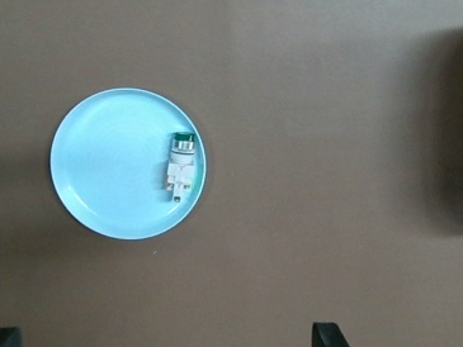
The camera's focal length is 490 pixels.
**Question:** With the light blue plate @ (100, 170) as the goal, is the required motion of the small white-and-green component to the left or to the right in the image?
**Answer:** Left.

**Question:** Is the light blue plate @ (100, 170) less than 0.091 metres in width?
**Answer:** No.

